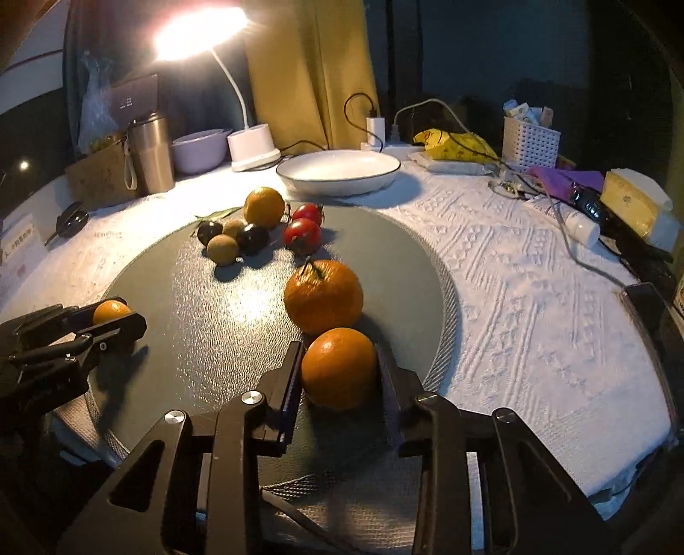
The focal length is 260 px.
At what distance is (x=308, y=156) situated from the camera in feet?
1.326

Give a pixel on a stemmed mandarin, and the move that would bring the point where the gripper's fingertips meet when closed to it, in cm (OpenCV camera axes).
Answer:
(324,296), offset (-0.9, -2.8, 0.1)

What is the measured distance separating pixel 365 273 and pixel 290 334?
0.239 feet

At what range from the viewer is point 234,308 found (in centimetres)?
17.1

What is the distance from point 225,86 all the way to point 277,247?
44.9 cm

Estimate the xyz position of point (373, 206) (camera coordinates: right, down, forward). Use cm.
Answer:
(4.0, -8.3, 29.4)

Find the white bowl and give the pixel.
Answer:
(340, 173)

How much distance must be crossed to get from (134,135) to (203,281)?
38.1 centimetres

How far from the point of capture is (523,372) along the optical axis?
0.394ft

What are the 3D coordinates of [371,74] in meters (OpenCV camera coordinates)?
(0.060, -0.387, 0.385)

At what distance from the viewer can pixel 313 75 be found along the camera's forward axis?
1.333 feet

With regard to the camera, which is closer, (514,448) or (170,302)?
(514,448)

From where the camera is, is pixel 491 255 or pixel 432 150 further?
pixel 432 150

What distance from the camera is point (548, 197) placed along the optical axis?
0.873 feet

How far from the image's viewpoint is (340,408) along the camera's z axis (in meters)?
0.099

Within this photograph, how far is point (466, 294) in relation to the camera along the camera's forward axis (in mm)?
174

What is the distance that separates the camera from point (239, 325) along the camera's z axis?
15.8cm

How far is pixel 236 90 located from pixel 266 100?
0.076m

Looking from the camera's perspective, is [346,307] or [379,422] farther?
[346,307]
